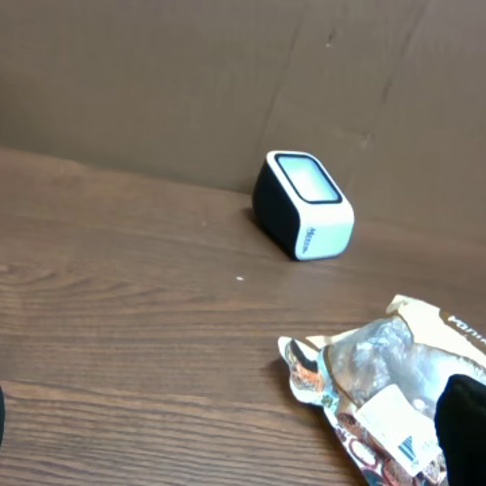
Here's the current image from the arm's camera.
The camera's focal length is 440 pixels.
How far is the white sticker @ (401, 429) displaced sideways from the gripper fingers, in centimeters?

12.9 centimeters to the right

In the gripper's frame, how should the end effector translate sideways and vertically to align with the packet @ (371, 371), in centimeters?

12.5 centimeters to the right and 15.7 centimeters down

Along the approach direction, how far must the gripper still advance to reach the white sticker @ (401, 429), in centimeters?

approximately 13.2 centimeters

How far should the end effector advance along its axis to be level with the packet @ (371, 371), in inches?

approximately 7.1 inches

